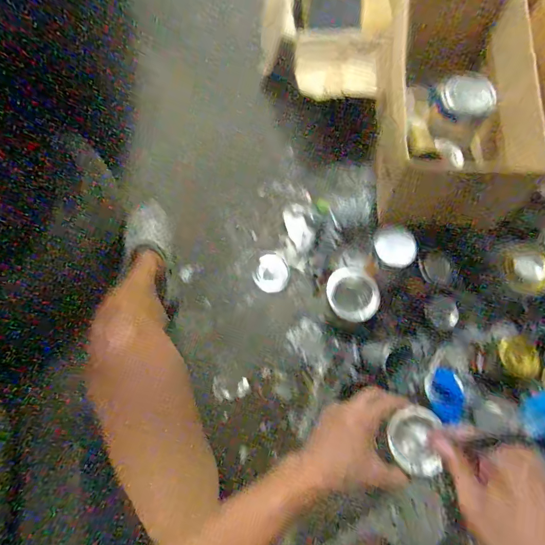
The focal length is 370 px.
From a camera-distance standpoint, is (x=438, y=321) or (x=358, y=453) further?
(x=438, y=321)

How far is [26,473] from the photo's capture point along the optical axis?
12.24 inches

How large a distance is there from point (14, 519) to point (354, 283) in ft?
2.098

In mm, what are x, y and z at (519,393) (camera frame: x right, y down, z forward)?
(486, 238, 728)

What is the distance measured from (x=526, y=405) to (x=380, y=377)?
0.273 meters

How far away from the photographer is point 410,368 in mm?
798

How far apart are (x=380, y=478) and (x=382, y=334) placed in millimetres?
401

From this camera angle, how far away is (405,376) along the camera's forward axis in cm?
79.6

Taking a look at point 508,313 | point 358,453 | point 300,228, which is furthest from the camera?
point 300,228

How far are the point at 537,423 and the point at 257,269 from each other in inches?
26.20

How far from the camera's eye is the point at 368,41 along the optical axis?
37.47 inches

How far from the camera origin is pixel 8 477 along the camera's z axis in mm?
298

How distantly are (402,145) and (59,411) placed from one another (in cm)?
83.7

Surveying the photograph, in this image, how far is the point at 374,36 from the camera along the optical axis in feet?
3.165

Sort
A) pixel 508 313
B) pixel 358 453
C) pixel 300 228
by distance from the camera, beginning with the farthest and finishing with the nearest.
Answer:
pixel 300 228, pixel 508 313, pixel 358 453

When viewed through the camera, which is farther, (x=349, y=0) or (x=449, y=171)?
(x=349, y=0)

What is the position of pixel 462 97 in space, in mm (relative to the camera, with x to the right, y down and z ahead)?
(395, -363, 768)

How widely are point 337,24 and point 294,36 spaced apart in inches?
5.65

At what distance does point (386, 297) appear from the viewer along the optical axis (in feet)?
2.778

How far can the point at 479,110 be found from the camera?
29.61 inches

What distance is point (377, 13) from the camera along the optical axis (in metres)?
0.983

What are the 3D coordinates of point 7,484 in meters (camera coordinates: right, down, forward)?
(-0.213, 0.170, 0.297)

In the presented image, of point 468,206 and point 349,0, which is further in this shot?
point 349,0
